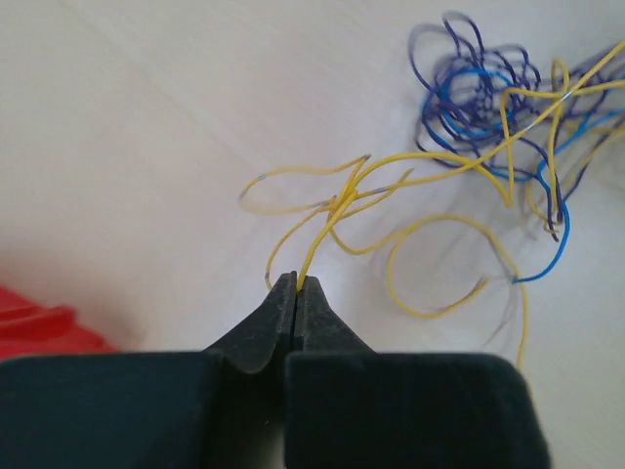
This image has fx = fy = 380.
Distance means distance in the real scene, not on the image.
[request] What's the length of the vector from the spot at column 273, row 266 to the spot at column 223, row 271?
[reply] 36 mm
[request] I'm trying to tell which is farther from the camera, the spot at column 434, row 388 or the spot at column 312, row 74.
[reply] the spot at column 312, row 74
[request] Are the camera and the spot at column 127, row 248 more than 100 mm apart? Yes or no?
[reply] yes
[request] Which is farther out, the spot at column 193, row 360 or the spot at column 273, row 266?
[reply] the spot at column 273, row 266
